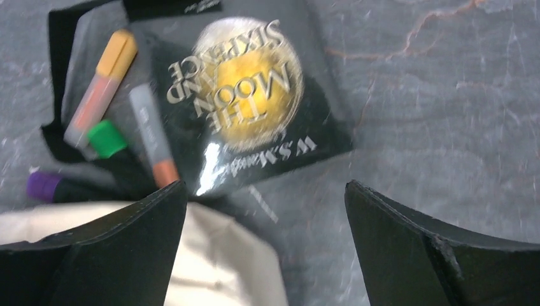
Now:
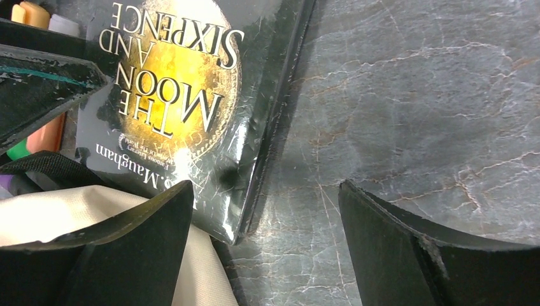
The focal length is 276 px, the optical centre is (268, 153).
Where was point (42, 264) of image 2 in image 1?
on the gripper
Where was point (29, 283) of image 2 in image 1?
on the gripper
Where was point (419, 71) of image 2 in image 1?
[437, 162]
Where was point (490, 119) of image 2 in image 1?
[471, 197]
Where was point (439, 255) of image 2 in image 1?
on the gripper
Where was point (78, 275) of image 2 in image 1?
on the gripper
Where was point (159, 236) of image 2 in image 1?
on the gripper
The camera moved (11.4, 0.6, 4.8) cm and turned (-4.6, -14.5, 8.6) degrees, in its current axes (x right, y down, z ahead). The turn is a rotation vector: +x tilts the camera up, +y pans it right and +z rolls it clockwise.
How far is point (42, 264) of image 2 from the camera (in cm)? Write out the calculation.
Match in image 1: it moves with the camera, so can't triangulate
Depth by eye ≈ 5.1 cm
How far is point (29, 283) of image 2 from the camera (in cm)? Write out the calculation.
Match in image 1: it moves with the camera, so can't triangulate
Depth by eye ≈ 5.2 cm
